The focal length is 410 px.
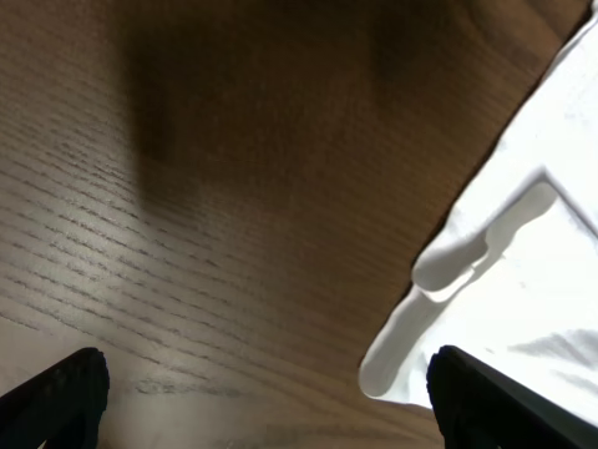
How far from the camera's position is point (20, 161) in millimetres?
135

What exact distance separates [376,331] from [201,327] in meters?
0.083

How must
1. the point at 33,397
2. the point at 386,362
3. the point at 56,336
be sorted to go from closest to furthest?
the point at 33,397
the point at 56,336
the point at 386,362

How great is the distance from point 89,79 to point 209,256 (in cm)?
7.8

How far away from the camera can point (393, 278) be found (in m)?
0.189

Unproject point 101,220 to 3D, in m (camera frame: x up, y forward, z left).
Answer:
(0.002, 0.148, 0.075)

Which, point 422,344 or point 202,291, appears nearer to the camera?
point 202,291

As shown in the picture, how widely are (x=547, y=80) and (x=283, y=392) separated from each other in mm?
181

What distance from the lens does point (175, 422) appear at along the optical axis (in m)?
0.185

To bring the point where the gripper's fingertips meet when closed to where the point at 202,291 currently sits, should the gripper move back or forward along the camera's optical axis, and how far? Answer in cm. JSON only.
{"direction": "forward", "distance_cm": 7.3}

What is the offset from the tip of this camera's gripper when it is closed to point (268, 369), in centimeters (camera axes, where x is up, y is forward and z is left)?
(-3.4, 9.4, 0.7)

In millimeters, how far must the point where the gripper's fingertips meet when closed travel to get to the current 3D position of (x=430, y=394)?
41

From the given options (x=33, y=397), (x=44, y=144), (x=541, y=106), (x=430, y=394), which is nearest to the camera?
(x=33, y=397)

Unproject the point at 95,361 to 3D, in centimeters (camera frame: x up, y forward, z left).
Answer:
(-3.1, 8.7, 4.6)

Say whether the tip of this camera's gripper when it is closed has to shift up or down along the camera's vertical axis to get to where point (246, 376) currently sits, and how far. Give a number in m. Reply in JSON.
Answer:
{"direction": "down", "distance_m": 0.037}

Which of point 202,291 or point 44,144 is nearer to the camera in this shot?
point 44,144

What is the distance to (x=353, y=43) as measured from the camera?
5.99 inches

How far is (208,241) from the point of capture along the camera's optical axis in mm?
162

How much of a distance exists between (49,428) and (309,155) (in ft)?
0.402

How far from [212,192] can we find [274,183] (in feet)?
0.081

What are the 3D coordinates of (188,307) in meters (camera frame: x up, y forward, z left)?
(-0.035, 0.168, 0.047)

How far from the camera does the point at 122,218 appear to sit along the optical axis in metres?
0.150

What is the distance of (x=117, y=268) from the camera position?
0.156 meters

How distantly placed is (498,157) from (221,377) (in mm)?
158

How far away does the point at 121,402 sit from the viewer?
175mm

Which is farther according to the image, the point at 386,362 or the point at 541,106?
the point at 386,362

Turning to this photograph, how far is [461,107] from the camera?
0.171m
